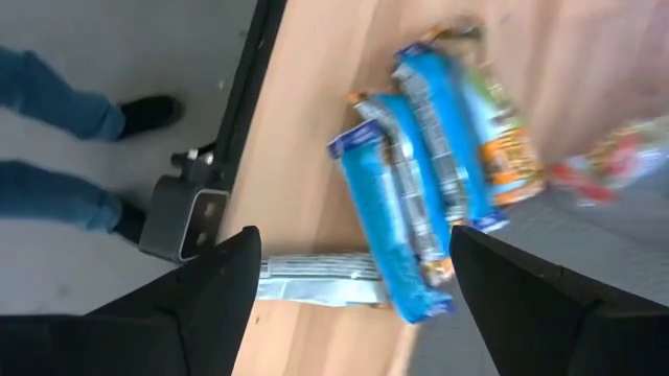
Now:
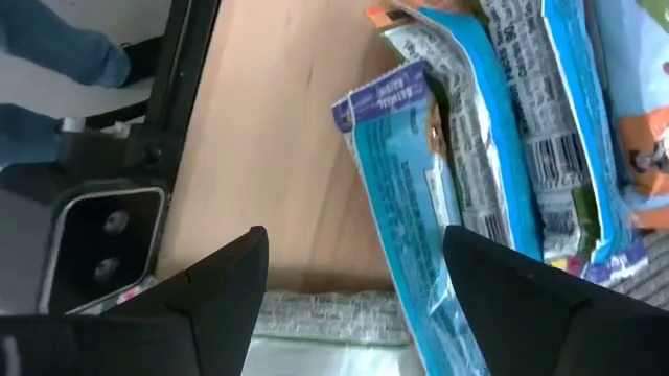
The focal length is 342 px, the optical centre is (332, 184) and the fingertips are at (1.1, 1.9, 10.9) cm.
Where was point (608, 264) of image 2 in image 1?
[481, 221]
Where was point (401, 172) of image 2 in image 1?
[368, 177]
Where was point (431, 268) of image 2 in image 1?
[388, 226]
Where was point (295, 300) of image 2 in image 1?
[310, 256]
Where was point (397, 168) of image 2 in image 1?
[366, 175]
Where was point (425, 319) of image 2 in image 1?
[386, 254]
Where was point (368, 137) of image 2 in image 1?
[349, 159]
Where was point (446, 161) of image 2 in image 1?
[391, 169]
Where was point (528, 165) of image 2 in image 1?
[433, 170]
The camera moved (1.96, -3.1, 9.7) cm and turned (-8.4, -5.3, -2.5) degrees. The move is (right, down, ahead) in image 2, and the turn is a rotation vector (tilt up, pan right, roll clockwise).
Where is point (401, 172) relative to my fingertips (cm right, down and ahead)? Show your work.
In image 1: (368, 177)
Lens distortion: small
Corrected for the turn = (368, 177) rotated by (8.4, 5.3, 2.5) degrees = (403, 128)
Parallax in y = 128 - 172 = -44 px
Pixels from centre = 128 - 184 = -56 px
Depth = (focal length · move down - pixels from centre · move ahead) / parallax = (342 · (-3.1) - (-56) · 9.7) / (-44) = (-1060.2 - (-543.2)) / (-44) = -517 / (-44) = 11.8 cm
Right of the camera = (x - centre x) · depth / focal length = (401 - 332) · 11.8 / 342 = 2.4 cm
Down from the camera = (y - centre y) · depth / focal length = (172 - 184) · 11.8 / 342 = -0.4 cm
Offset = (right, down, depth) - fingertips = (2.4, -0.4, 11.8) - (1.1, 1.9, 10.9) = (1.3, -2.3, 0.9) cm
Between the fingers? no
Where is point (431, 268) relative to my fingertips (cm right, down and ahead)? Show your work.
In image 1: (388, 226)
Lens distortion: small
Corrected for the turn = (388, 226) rotated by (8.4, 5.3, 2.5) degrees = (420, 179)
Parallax in y = 179 - 268 = -89 px
Pixels from centre = 179 - 184 = -5 px
Depth = (focal length · move down - pixels from centre · move ahead) / parallax = (342 · (-3.1) - (-5) · 9.7) / (-89) = (-1060.2 - (-48.5)) / (-89) = -1011.7 / (-89) = 11.4 cm
Right of the camera = (x - centre x) · depth / focal length = (431 - 332) · 11.4 / 342 = 3.3 cm
Down from the camera = (y - centre y) · depth / focal length = (268 - 184) · 11.4 / 342 = 2.8 cm
Offset = (right, down, depth) - fingertips = (3.3, 2.8, 11.4) - (1.1, 1.9, 10.9) = (2.2, 0.9, 0.5) cm
Between the fingers? maybe
